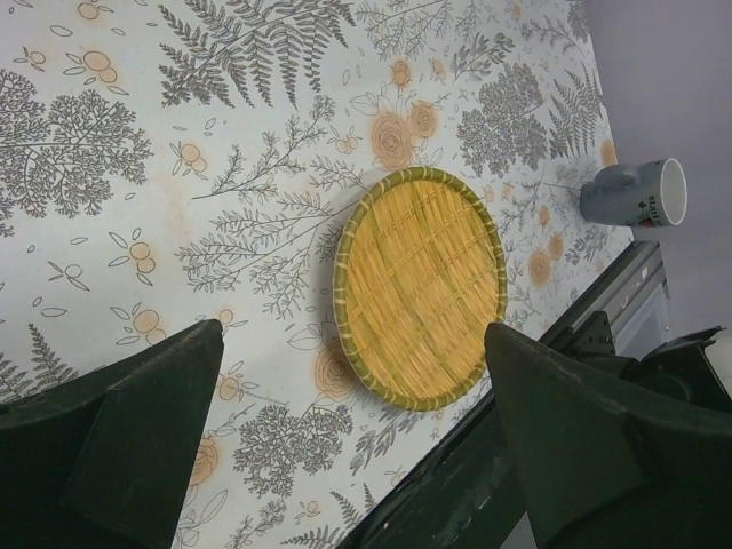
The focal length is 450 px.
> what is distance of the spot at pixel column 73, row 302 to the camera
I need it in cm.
21.3 centimeters
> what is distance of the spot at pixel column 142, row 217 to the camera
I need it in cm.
23.2 centimeters
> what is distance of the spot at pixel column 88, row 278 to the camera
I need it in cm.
21.7 centimeters
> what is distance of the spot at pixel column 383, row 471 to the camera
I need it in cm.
32.9 centimeters
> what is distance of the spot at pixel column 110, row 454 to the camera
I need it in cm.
8.3 centimeters
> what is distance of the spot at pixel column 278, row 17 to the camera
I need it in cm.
28.1 centimeters
